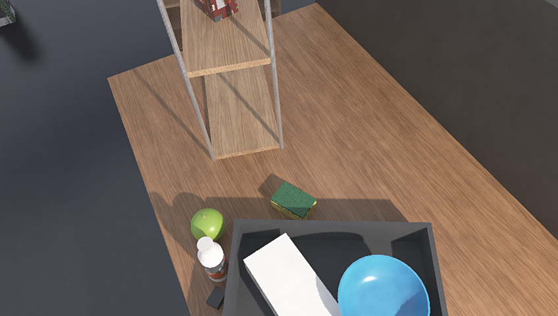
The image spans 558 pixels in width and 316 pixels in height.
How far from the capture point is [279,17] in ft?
4.47

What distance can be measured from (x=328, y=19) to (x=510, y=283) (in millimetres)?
943

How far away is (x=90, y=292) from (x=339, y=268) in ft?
4.53

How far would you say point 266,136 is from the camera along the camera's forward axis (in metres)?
1.04

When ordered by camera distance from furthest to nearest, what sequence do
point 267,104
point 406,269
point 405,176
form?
point 267,104, point 405,176, point 406,269

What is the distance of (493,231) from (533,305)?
15.8 cm

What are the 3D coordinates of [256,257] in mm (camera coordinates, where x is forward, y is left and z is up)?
(792, 45, -197)

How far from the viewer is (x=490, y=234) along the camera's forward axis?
85.9cm

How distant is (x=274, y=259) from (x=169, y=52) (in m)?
2.24

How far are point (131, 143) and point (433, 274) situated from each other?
80.4cm

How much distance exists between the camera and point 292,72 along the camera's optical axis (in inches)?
47.22

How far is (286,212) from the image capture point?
91.0 centimetres

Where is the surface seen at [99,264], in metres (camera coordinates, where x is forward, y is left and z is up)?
(1.838, 0.826, -0.488)

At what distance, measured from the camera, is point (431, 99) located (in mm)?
1035

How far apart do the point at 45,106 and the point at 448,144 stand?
2393 mm

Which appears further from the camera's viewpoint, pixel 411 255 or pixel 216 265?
pixel 411 255

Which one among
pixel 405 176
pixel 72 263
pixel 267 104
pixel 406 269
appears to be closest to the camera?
pixel 406 269

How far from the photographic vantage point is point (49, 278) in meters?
1.81

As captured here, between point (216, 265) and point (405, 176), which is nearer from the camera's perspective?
point (216, 265)

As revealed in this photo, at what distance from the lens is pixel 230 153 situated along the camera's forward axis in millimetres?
1017

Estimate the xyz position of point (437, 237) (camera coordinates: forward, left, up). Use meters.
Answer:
(0.864, -0.342, -0.171)

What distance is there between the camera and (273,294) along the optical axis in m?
0.75
